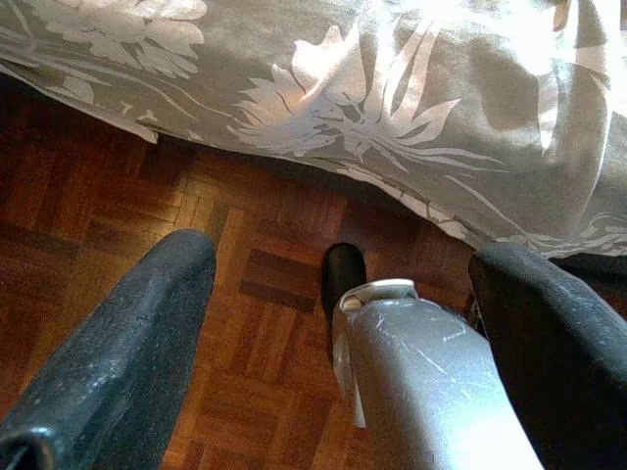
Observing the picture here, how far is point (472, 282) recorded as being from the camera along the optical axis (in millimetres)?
103

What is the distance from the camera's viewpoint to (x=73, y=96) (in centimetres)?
32.8

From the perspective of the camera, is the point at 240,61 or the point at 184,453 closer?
the point at 240,61

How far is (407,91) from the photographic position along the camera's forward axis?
211 mm

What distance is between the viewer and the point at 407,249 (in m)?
0.640

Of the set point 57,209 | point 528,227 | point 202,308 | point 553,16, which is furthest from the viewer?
point 57,209

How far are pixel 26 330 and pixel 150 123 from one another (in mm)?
482

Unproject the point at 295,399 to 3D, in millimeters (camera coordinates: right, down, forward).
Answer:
(-42, 272, 647)

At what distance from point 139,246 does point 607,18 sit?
613mm

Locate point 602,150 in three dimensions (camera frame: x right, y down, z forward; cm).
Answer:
(15.8, -4.8, 21.8)

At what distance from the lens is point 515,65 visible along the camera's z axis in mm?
198

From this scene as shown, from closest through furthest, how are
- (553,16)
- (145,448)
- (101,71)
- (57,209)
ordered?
(145,448)
(553,16)
(101,71)
(57,209)

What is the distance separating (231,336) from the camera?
2.084 feet

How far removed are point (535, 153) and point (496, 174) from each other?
3.1 centimetres

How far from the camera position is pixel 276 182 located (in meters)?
0.622

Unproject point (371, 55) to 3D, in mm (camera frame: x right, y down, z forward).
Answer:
(26, -94, 202)

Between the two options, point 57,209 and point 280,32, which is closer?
point 280,32

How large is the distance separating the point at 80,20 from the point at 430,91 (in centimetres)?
19.6

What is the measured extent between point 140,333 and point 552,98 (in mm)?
225

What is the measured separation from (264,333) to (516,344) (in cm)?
58.9

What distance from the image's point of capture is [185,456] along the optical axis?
64.5cm

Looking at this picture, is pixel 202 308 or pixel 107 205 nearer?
pixel 202 308

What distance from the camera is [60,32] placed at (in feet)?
0.739
